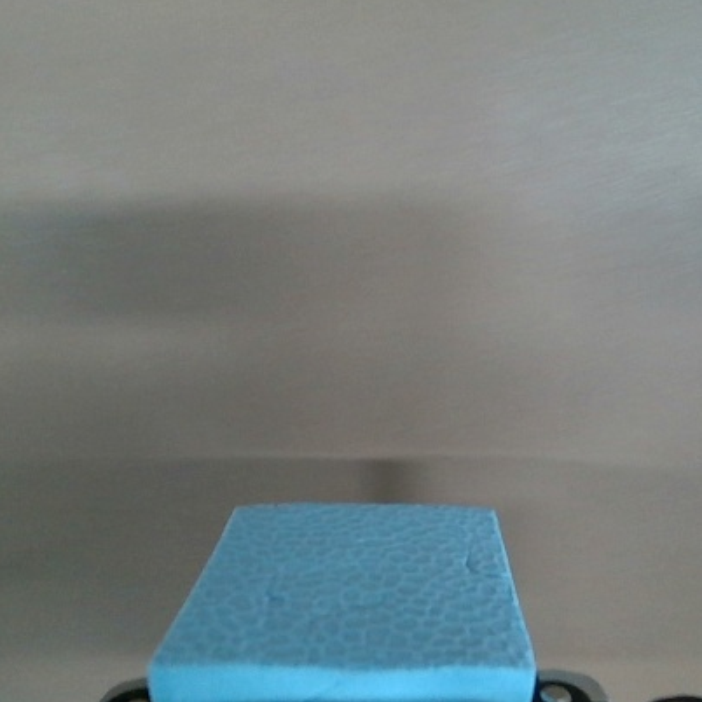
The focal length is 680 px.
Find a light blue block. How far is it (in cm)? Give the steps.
Position in the image: (343, 659)
Edges: (156, 653), (531, 653)
Size in the image = 531 − 156 = 375 px
Physical size ≈ 5.6 cm
Depth = focal length × physical size ÷ size in the image = 680 × 5.6 ÷ 375 = 10.2 cm
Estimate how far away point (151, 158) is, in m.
0.177
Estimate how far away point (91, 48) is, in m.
0.170
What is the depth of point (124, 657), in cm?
21.8
